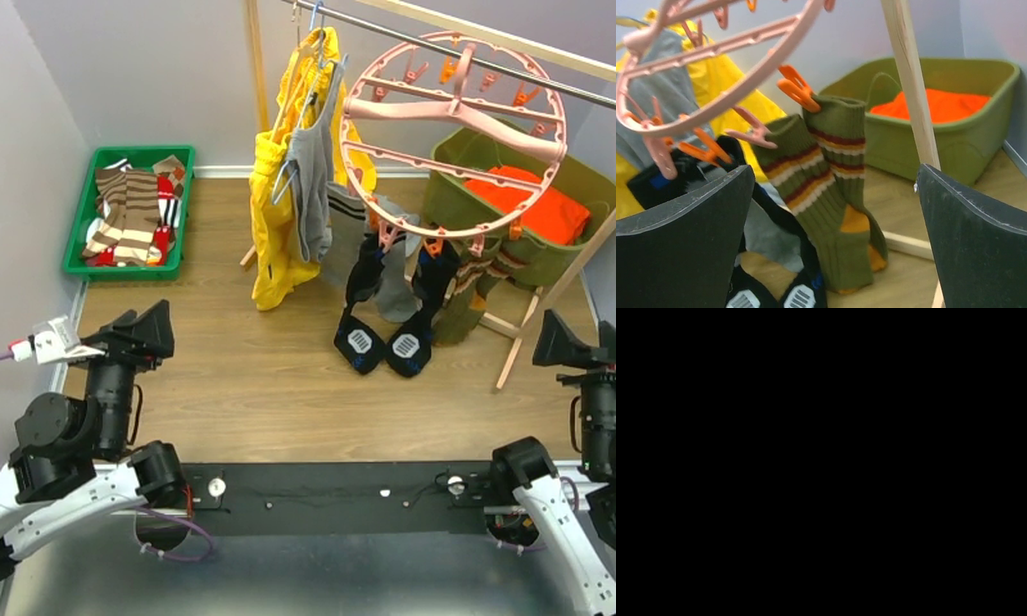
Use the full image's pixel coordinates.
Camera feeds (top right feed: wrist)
1. how far ahead of the gripper tips is the olive socks at x=837, y=199 along its axis
Give it in millimeters. Roughly is fine. Say it as you would aloud.
ninety-eight millimetres
